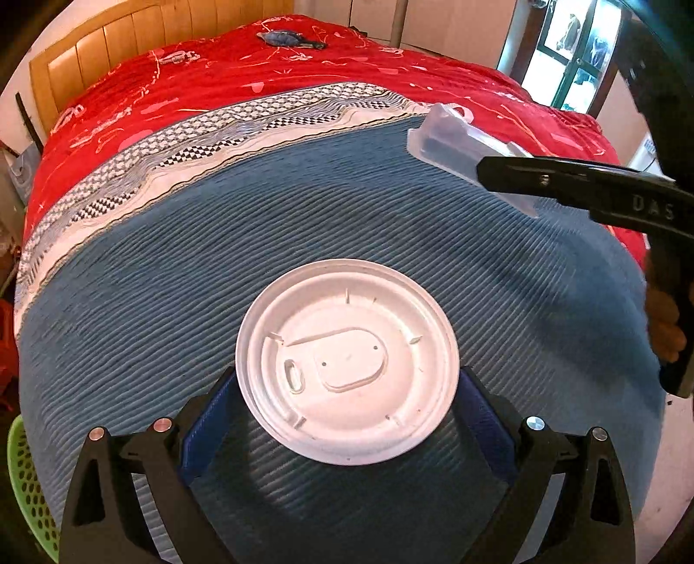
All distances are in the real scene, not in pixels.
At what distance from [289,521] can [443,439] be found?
0.253 ft

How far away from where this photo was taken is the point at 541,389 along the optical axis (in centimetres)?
11.0

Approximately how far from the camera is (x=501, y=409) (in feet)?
0.248

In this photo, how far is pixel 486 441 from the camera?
73 millimetres

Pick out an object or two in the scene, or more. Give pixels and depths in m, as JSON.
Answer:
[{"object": "white lid", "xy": [347, 360], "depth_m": 0.115}]

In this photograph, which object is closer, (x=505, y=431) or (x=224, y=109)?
(x=505, y=431)

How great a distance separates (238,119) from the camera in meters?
0.258

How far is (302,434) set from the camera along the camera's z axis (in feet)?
0.302

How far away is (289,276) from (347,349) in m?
0.044

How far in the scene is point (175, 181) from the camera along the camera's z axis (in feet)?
0.620

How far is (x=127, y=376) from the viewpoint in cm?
10.2

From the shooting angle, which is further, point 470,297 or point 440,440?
point 470,297

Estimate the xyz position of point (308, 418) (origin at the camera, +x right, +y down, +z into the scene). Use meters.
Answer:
(-0.015, 0.049, 0.097)

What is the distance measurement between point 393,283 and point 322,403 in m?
0.064

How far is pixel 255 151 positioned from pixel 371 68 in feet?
1.696

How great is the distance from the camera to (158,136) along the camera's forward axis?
0.232m

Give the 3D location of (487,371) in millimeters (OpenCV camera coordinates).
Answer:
(72, 39, 119)
